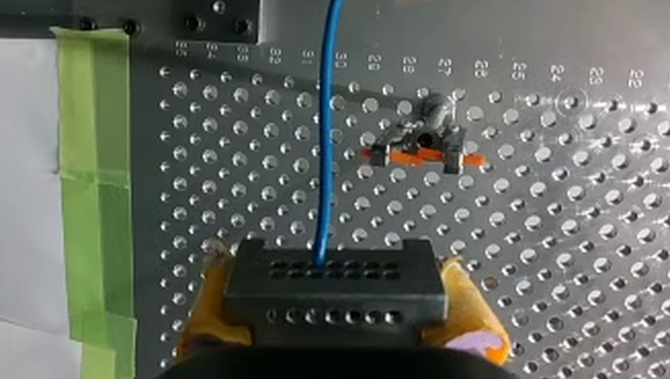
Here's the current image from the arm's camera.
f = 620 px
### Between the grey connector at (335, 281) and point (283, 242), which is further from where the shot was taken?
Point (283, 242).

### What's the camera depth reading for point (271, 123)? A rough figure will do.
38cm.

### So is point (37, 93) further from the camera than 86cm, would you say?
No.

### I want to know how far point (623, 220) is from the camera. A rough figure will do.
35cm.

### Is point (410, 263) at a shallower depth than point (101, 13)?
Yes.

